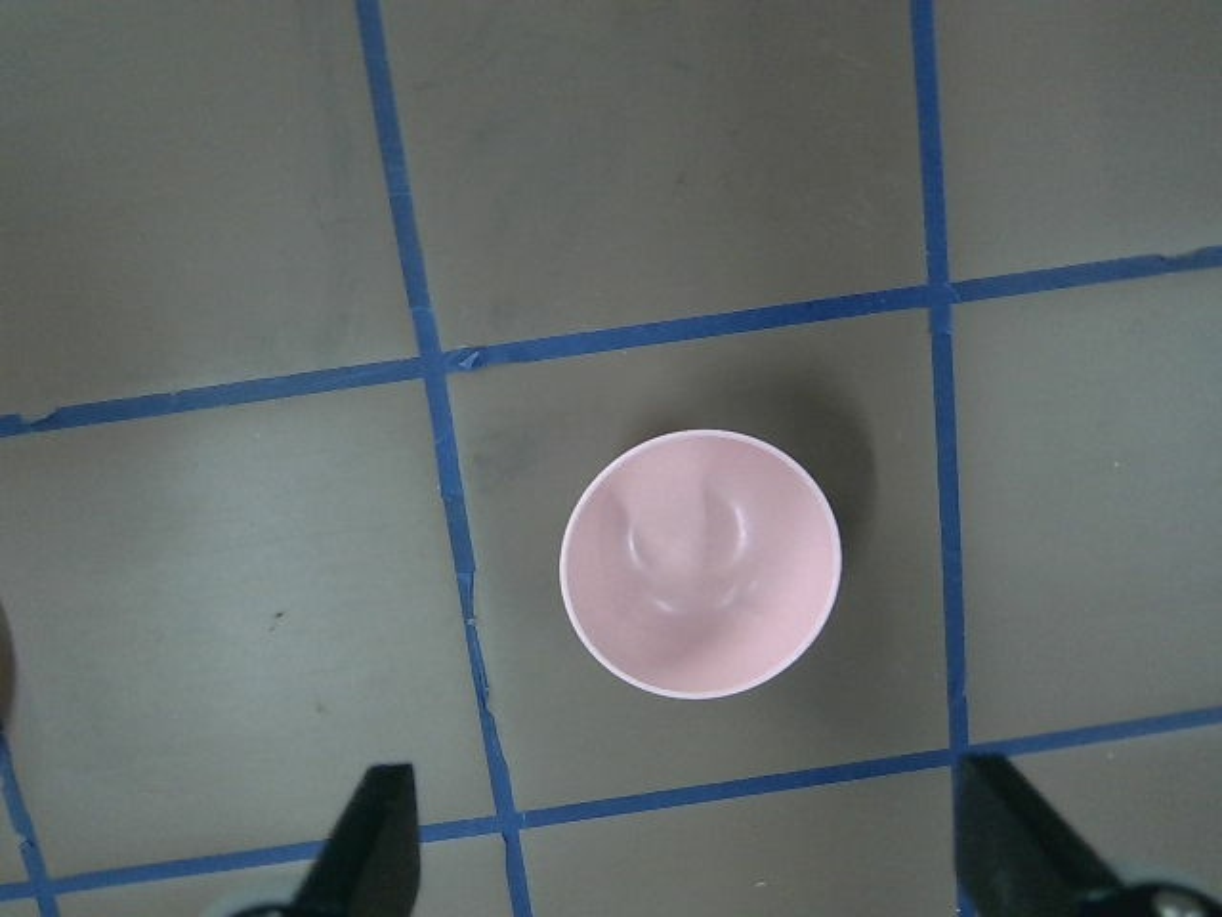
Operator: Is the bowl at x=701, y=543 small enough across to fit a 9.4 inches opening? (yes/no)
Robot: Yes.
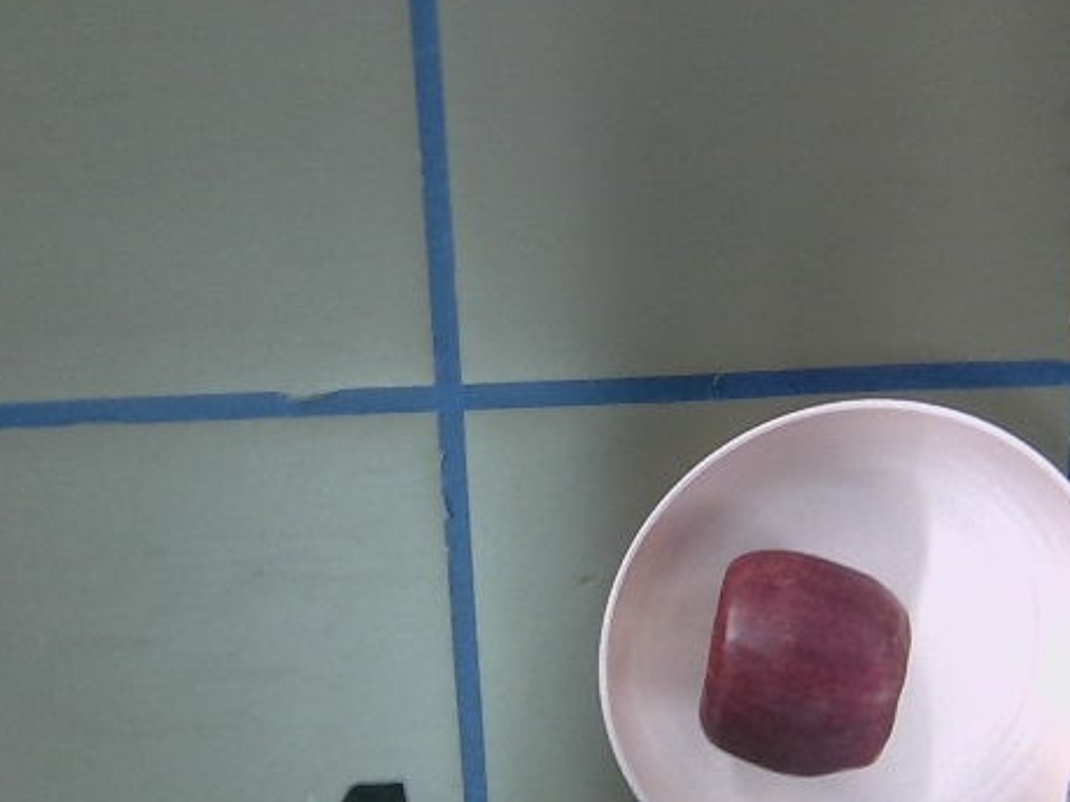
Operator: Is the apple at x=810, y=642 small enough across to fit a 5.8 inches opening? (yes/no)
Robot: Yes.
